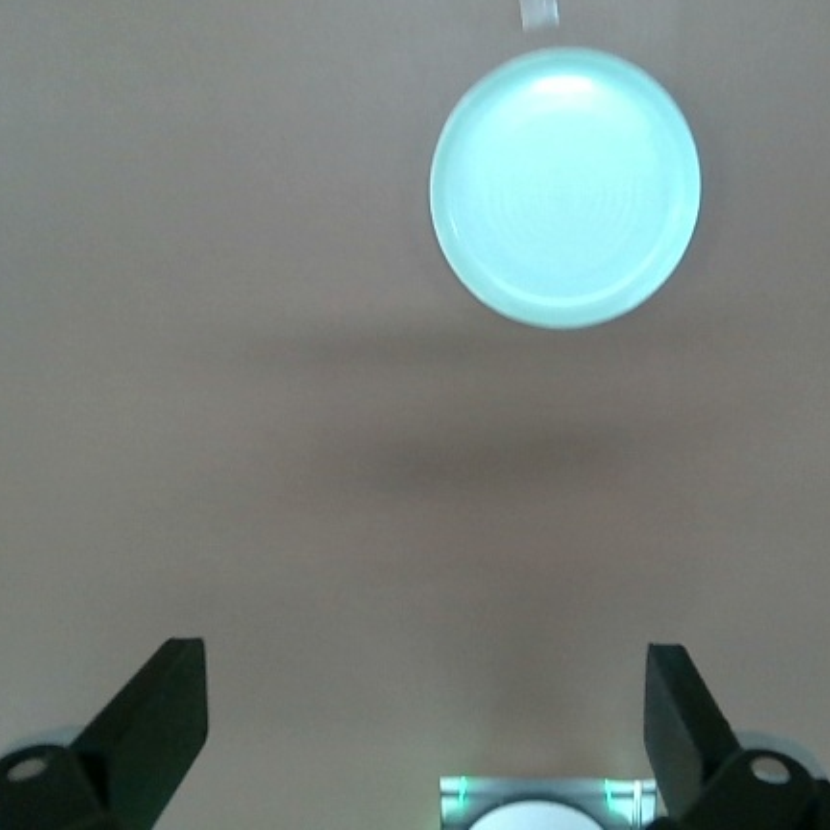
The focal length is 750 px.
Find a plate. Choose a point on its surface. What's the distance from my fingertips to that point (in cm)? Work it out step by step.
Where the fingertips would meet: at (428, 658), depth: about 16.4 cm
Plate: at (565, 168), depth: about 50.6 cm
Ahead = object depth - fingertip depth = 50.6 - 16.4 = 34.2 cm
Right of the fingertips: about 7.2 cm
Down from the fingertips: about -20.4 cm
Total distance = sqrt(ahead^2 + right^2 + down^2) = sqrt(34.2^2 + 7.2^2 + (-20.4)^2) = 40.5 cm
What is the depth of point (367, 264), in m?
0.532
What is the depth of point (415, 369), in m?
0.551
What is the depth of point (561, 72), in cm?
48.8
